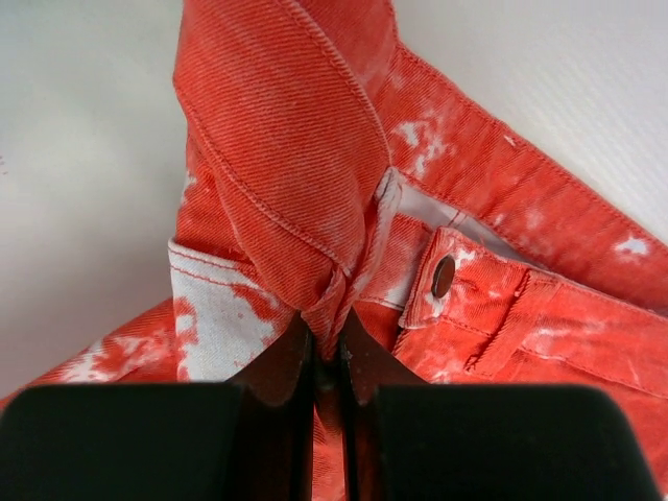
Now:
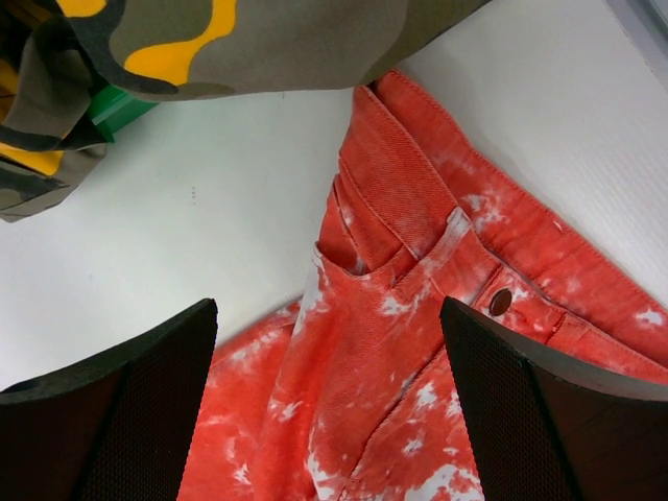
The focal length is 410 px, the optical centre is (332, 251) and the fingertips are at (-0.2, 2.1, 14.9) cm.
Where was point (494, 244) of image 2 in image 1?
[439, 189]
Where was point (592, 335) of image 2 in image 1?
[565, 291]
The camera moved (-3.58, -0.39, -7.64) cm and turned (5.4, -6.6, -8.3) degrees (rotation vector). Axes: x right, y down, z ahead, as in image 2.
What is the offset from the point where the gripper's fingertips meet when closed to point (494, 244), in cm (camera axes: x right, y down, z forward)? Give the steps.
In image 1: (439, 189)
Lens distortion: small
Corrected for the turn = (439, 189) rotated by (-5.4, 6.6, 8.3) degrees = (495, 246)
Shift in y = 246 - 244 = 2 px, too small to triangulate
Depth ≈ 25.4 cm
Right of the camera = (x - centre x) * depth / focal length = (494 - 332) * 25.4 / 410 = 10.0 cm
Down from the camera = (y - centre y) * depth / focal length = (244 - 251) * 25.4 / 410 = -0.4 cm
From the fingertips = (right, down, depth) - fingertips = (10.0, -0.4, 25.4) - (-0.2, 2.1, 14.9) = (10.2, -2.5, 10.5) cm
Between the fingers? no
